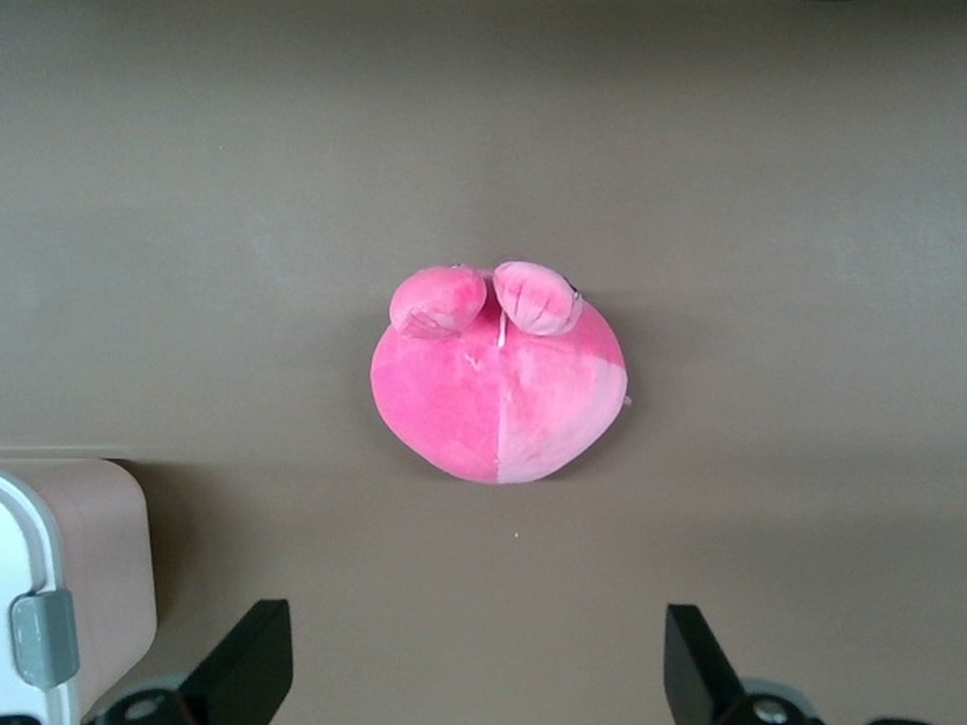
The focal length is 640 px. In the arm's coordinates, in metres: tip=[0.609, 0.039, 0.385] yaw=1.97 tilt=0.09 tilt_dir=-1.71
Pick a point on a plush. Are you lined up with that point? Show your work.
Plush: pixel (499, 369)
Spot straight below the gripper: (539, 446)
Error right in the image ≈ -0.026 m
Error up in the image ≈ 0.054 m
Image right, in the arm's axes = (cos(yaw), sin(yaw)) = (cos(1.97), sin(1.97)) = (-0.389, 0.921)
Image up, in the arm's axes = (-sin(yaw), cos(yaw)) = (-0.921, -0.389)
Move = error right * image right + error up * image up = -0.026 * (-0.389, 0.921) + 0.054 * (-0.921, -0.389) = (-0.040, -0.045) m
Goal = tip + move = (0.609, 0.039) + (-0.040, -0.045) = (0.569, -0.006) m
Length of the move = sqrt((-0.040)^2 + (-0.045)^2) = 0.060 m
Lined up (within 0.02 m)? 0.060 >= 0.02, so no
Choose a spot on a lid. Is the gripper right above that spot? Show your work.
Lid: pixel (38, 661)
Spot straight below the gripper: (539, 446)
Error right in the image ≈ -0.341 m
Error up in the image ≈ -0.142 m
Image right, in the arm's axes = (cos(yaw), sin(yaw)) = (cos(1.97), sin(1.97)) = (-0.389, 0.921)
Image up, in the arm's axes = (-sin(yaw), cos(yaw)) = (-0.921, -0.389)
Move = error right * image right + error up * image up = -0.341 * (-0.389, 0.921) + (-0.142) * (-0.921, -0.389) = (0.263, -0.259) m
Goal = tip + move = (0.609, 0.039) + (0.263, -0.259) = (0.872, -0.220) m
Length of the move = sqrt(0.263^2 + (-0.259)^2) = 0.369 m
Lined up (within 0.02 m)? 0.369 >= 0.02, so no
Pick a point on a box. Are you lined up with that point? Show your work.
Box: pixel (74, 574)
Spot straight below the gripper: (539, 446)
Error right in the image ≈ -0.337 m
Error up in the image ≈ -0.091 m
Image right, in the arm's axes = (cos(yaw), sin(yaw)) = (cos(1.97), sin(1.97)) = (-0.389, 0.921)
Image up, in the arm's axes = (-sin(yaw), cos(yaw)) = (-0.921, -0.389)
Move = error right * image right + error up * image up = -0.337 * (-0.389, 0.921) + (-0.091) * (-0.921, -0.389) = (0.215, -0.275) m
Goal = tip + move = (0.609, 0.039) + (0.215, -0.275) = (0.824, -0.236) m
Length of the move = sqrt(0.215^2 + (-0.275)^2) = 0.349 m
Lined up (within 0.02 m)? 0.349 >= 0.02, so no
